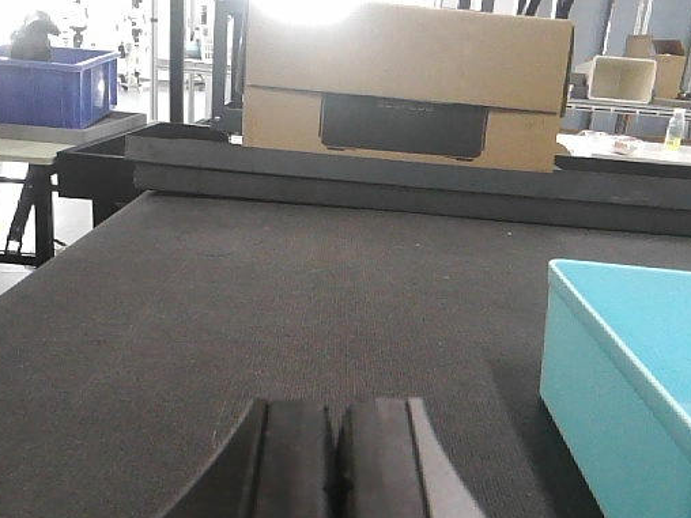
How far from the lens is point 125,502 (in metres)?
0.343

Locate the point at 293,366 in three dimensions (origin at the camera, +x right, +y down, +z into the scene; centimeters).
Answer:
(-3.9, 8.0, 49.9)

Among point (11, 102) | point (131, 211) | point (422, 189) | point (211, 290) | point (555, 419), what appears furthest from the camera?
point (11, 102)

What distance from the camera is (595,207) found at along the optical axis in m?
0.978

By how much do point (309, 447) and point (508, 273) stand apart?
681 millimetres

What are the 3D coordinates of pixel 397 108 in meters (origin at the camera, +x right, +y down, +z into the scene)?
(0.075, -0.217, 0.963)

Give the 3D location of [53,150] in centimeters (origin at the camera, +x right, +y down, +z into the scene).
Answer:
(-60.5, -22.6, 137.6)

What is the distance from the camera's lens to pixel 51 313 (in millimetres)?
555

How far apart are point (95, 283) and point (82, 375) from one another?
184mm

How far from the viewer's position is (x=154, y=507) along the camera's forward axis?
0.341m

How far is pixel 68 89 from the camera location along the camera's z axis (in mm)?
1430

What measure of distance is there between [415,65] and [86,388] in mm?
667

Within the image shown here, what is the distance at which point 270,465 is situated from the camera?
0.089 meters

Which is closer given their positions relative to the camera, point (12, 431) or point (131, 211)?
point (12, 431)

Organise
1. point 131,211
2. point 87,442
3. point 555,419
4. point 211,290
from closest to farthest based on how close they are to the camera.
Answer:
point 87,442, point 555,419, point 211,290, point 131,211

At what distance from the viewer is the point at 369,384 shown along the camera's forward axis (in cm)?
48.4

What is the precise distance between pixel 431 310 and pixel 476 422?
0.187 m

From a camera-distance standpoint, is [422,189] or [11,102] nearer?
[422,189]

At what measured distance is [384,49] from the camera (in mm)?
930

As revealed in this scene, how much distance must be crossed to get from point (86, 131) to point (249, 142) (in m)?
0.659

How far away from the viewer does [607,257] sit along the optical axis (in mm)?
853

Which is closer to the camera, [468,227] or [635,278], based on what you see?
[635,278]

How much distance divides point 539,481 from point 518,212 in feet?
2.060
